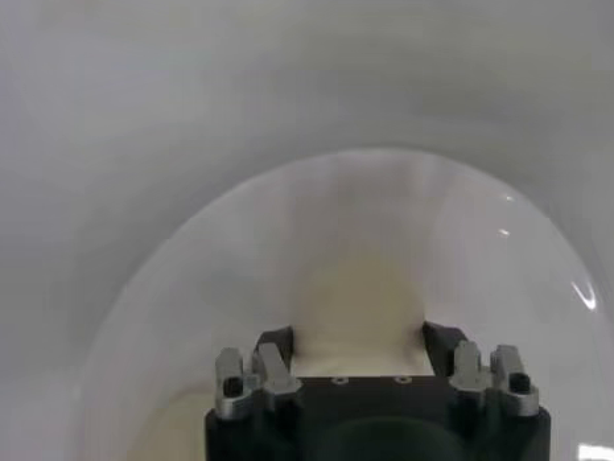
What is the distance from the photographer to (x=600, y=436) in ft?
0.842

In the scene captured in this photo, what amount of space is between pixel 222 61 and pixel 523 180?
0.643ft

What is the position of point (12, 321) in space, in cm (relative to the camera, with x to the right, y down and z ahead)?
(-14.4, 4.5, 22.4)

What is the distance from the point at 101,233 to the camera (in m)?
0.230

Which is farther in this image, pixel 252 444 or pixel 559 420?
pixel 559 420

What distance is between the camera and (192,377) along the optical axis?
0.751 feet

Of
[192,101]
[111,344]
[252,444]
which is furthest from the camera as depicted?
[192,101]

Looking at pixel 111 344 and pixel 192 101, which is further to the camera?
pixel 192 101

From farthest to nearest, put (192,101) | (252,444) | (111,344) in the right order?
(192,101)
(111,344)
(252,444)

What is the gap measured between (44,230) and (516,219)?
251 millimetres

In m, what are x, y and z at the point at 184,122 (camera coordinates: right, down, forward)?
(-0.065, -0.057, 0.237)

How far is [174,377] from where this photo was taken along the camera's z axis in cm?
22.6

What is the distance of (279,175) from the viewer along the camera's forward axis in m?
0.214

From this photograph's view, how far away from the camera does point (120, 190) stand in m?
0.232

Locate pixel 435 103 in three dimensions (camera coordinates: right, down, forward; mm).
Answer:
(78, -77, 260)

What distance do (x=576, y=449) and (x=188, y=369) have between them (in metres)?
0.242

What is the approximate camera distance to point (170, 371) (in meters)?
0.225

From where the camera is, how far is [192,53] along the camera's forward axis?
9.35 inches

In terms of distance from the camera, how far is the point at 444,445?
12.4 centimetres

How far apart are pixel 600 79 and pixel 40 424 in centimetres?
39.0

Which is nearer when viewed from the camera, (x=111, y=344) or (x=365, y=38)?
(x=111, y=344)

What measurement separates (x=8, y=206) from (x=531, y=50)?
0.312 metres

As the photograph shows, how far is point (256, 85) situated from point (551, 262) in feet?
0.646
